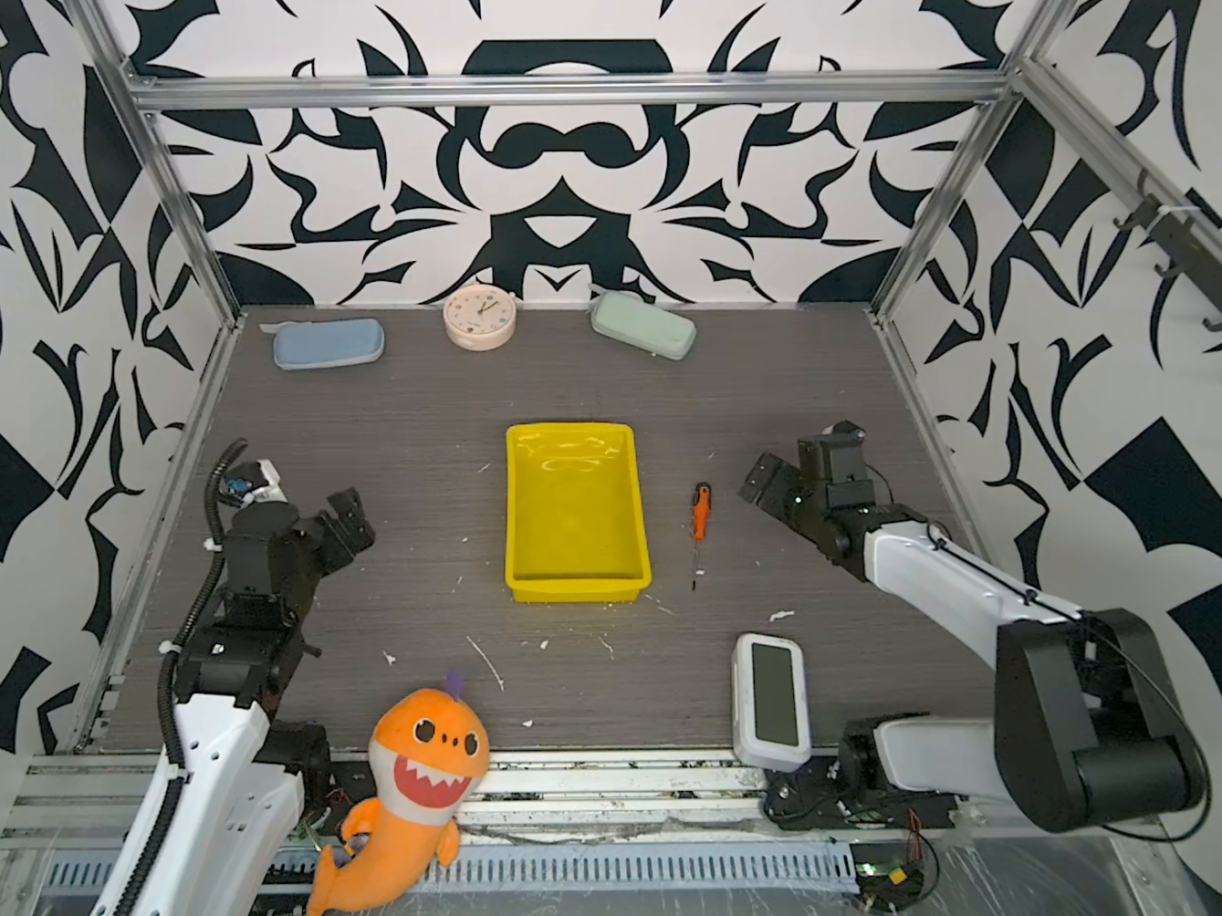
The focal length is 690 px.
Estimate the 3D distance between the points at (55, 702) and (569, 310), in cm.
91.4
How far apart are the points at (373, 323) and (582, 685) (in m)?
0.659
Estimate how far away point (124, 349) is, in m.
0.975
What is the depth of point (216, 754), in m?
0.498
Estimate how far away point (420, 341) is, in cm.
119.0
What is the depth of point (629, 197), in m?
1.116
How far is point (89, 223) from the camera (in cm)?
91.3
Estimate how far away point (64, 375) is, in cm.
85.7
